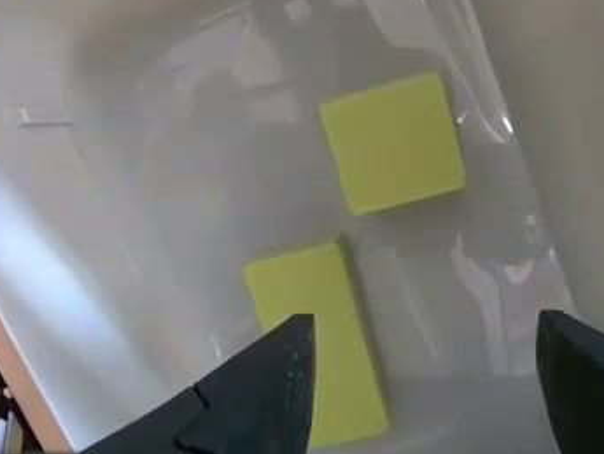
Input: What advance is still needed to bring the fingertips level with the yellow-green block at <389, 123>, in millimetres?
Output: 55 millimetres
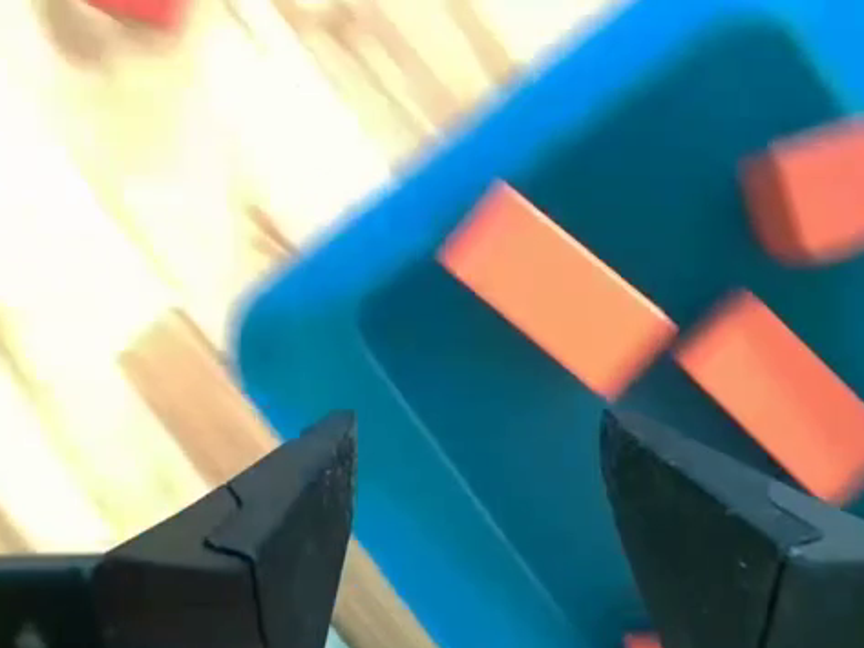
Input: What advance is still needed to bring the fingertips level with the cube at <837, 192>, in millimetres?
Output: 64 millimetres
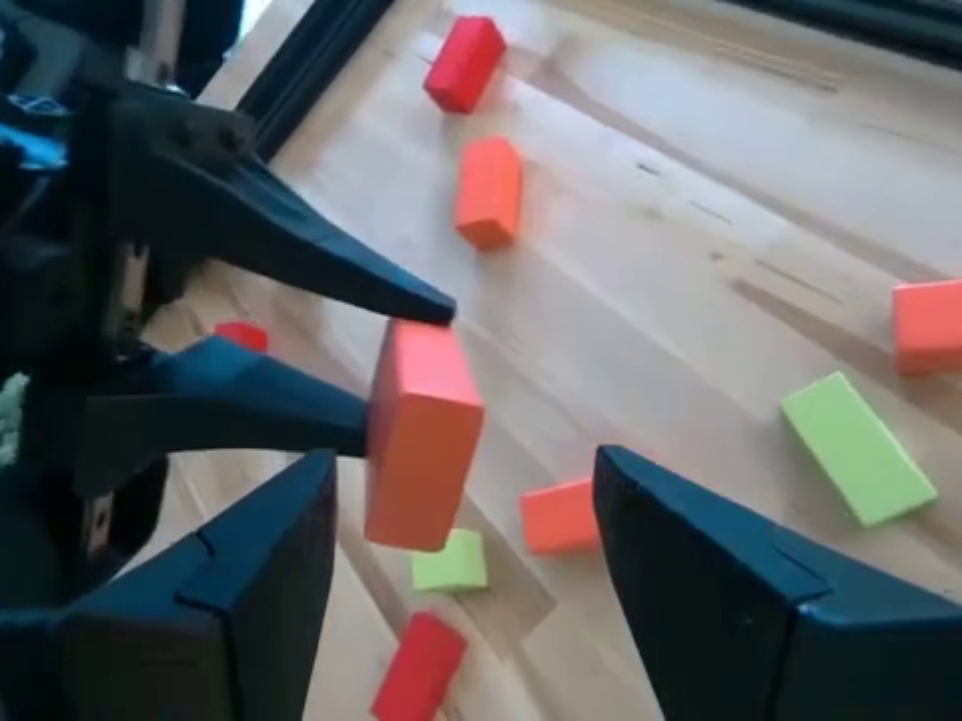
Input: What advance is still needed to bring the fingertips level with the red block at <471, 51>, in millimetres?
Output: 415 millimetres
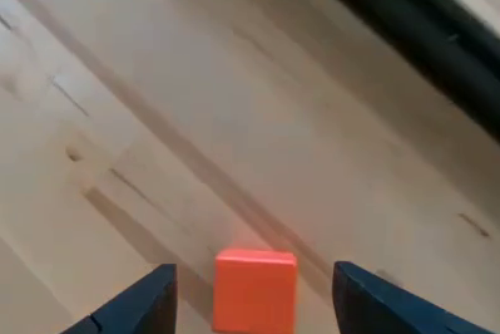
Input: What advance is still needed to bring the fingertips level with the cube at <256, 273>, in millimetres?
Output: 37 millimetres
